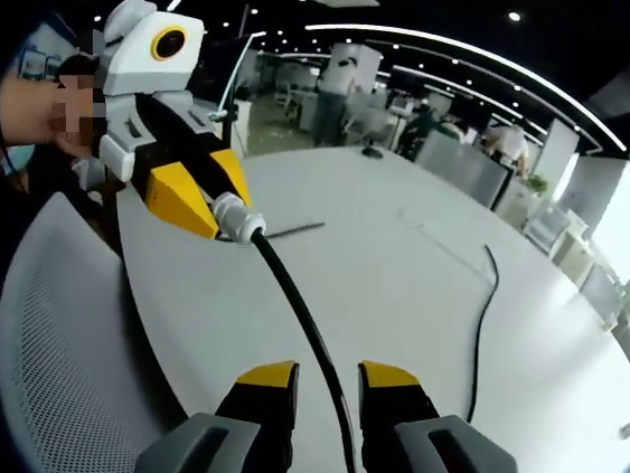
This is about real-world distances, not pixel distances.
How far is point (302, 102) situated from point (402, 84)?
180.9cm

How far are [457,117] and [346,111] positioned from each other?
1.724 m

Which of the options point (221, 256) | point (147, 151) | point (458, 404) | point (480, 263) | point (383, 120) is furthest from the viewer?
point (383, 120)

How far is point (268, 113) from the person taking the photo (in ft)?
14.596

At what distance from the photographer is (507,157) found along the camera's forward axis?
2137 mm

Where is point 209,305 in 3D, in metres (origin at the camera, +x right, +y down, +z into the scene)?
(-0.136, 0.088, 0.275)

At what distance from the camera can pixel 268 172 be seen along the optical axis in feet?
2.042

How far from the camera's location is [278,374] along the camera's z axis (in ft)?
0.277

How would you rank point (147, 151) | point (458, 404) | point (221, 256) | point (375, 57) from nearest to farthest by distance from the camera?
point (147, 151) → point (458, 404) → point (221, 256) → point (375, 57)

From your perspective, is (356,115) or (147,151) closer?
(147,151)

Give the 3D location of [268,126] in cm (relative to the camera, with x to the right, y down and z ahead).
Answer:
(-86.1, -201.4, 394.9)

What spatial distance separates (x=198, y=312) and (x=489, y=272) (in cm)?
62.1

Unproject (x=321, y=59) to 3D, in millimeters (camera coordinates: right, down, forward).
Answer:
(128, -4010, 4253)

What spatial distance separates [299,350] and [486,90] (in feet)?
18.803

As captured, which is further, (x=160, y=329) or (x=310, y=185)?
(x=310, y=185)

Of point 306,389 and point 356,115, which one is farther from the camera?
point 356,115

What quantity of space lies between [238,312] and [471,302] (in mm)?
414

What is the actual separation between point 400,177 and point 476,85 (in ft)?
16.508

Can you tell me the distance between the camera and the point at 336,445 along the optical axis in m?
0.167

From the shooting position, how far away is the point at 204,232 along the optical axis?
0.105m

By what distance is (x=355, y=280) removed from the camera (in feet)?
1.203

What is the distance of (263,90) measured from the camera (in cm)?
464.5

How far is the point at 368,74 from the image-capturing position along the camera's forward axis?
3747 millimetres
